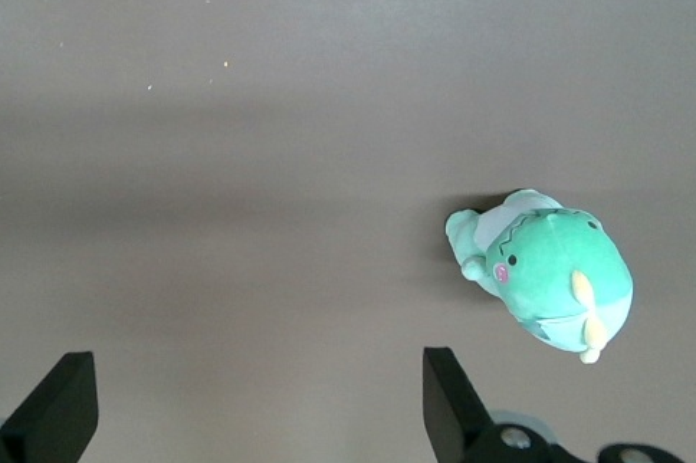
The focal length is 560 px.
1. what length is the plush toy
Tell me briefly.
Probably 15.0 cm.
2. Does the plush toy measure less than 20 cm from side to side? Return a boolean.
True
